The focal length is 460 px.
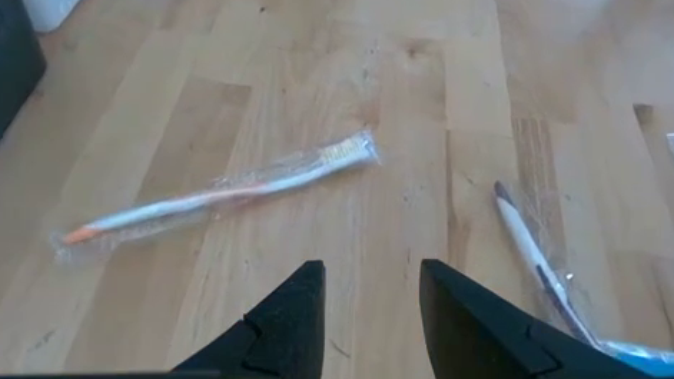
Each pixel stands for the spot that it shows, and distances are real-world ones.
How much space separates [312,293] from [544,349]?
4.0 cm

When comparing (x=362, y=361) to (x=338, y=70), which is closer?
(x=362, y=361)

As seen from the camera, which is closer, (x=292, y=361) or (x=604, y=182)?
(x=292, y=361)

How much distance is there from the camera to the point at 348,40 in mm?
370

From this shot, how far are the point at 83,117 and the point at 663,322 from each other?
1.216 feet

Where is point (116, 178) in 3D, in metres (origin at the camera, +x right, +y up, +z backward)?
(-0.136, 0.007, -0.281)

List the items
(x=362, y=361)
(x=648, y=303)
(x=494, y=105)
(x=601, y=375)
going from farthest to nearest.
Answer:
(x=494, y=105)
(x=648, y=303)
(x=362, y=361)
(x=601, y=375)

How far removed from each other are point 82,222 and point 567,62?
0.369m

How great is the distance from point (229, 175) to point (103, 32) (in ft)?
0.582

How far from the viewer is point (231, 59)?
0.349 metres

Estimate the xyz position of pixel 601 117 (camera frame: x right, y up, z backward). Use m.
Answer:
(0.191, 0.052, -0.338)

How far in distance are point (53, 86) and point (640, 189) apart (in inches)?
15.90

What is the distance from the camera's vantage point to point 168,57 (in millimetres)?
346

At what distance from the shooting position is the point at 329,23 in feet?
1.254

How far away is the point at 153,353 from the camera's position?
0.223m

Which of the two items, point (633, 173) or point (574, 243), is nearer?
point (574, 243)

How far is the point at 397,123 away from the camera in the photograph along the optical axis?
322mm

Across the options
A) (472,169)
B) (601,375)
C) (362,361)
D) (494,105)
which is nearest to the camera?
(601,375)

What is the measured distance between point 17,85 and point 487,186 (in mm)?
313

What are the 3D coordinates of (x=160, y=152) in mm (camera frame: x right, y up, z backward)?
(-113, 24, -294)

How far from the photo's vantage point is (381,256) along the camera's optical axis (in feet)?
0.859

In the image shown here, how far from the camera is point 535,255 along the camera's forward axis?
266mm

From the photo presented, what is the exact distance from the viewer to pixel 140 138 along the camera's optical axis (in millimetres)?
300
